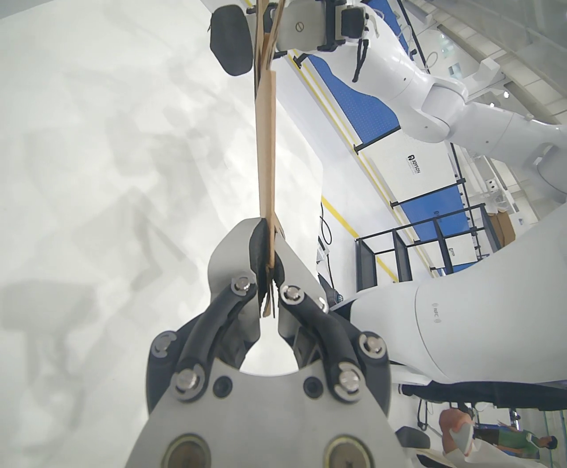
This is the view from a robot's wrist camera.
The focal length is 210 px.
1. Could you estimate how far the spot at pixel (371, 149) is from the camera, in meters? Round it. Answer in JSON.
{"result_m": 3.22}
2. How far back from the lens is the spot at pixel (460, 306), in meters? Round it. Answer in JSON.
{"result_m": 0.37}
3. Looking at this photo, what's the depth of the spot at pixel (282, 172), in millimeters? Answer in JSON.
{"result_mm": 503}
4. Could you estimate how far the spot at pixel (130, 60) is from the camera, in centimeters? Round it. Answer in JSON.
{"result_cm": 27}
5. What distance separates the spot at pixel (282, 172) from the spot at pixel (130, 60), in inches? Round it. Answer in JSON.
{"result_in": 13}
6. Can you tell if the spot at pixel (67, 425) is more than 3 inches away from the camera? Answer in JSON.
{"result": true}
